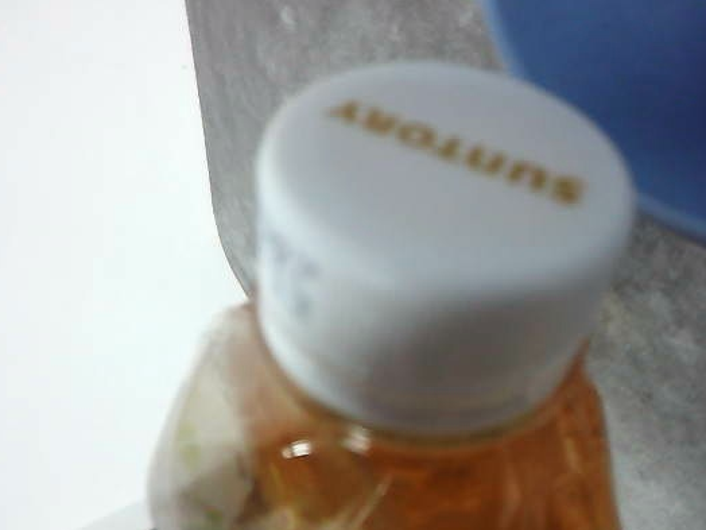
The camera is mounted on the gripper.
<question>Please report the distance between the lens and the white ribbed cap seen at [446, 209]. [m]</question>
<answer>0.178 m</answer>
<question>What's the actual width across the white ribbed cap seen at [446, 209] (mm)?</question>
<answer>115 mm</answer>
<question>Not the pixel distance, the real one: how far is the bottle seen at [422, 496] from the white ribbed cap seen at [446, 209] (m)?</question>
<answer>0.080 m</answer>
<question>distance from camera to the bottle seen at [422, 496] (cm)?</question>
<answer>15.7 cm</answer>
